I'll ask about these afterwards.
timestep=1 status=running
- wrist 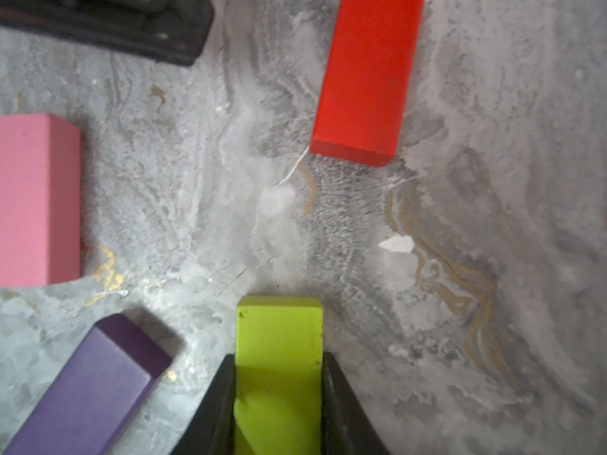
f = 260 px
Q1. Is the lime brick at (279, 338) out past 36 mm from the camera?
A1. yes

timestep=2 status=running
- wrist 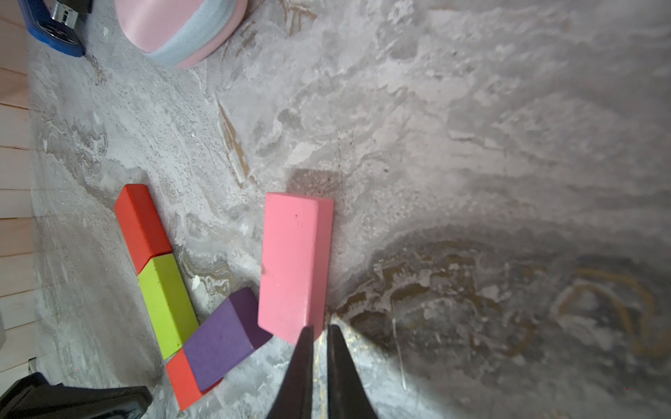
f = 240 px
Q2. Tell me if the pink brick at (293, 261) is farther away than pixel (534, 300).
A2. yes

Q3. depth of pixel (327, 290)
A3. 110 mm

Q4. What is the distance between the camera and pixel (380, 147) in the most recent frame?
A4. 95 mm

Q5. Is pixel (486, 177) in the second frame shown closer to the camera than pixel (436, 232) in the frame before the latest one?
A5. yes

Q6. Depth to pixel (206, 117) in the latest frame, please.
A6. 151 mm

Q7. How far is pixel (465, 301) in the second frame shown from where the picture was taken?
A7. 82 mm

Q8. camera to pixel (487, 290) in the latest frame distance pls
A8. 79 mm

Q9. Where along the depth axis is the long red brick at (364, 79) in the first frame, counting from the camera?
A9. 90 mm

